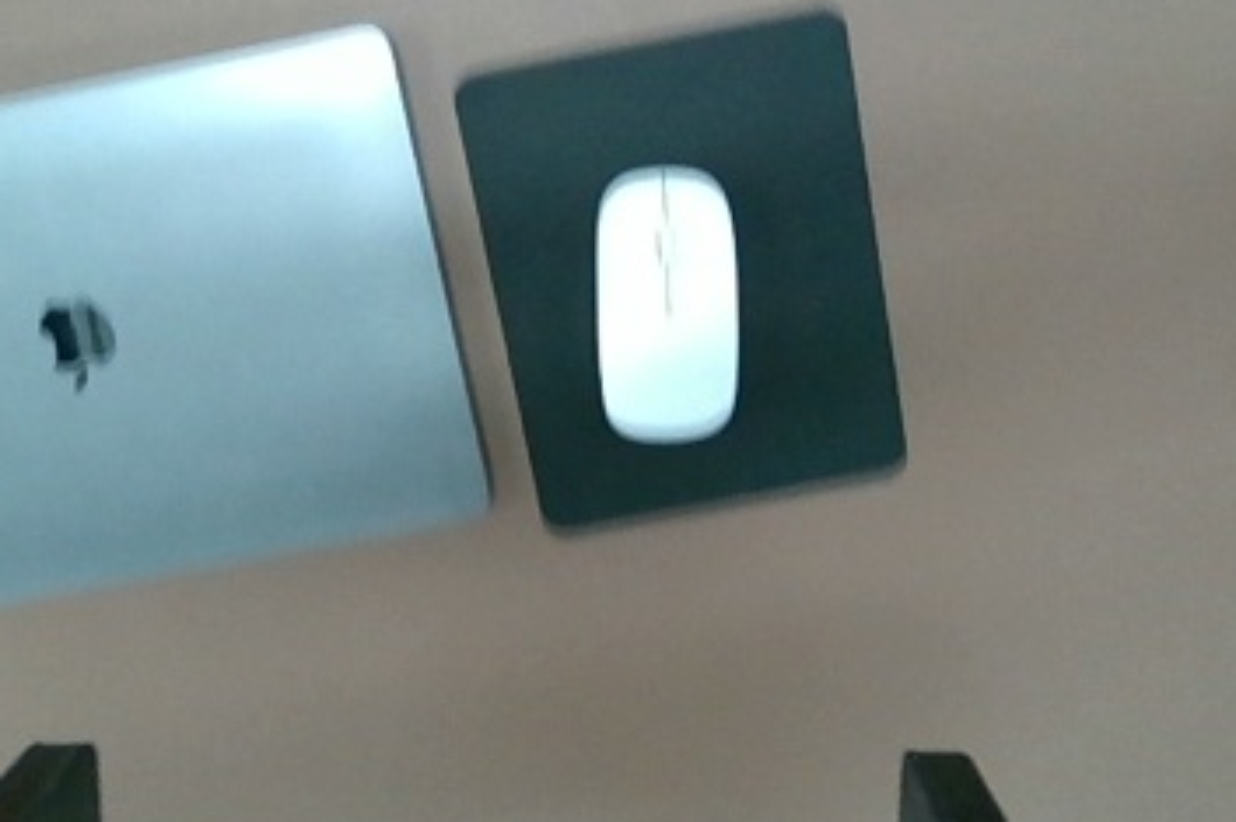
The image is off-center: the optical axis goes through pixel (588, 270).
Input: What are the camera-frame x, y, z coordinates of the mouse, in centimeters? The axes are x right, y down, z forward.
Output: (3.3, 0.0, 56.6)
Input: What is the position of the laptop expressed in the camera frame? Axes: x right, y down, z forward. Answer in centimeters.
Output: (-20.8, 2.7, 56.9)
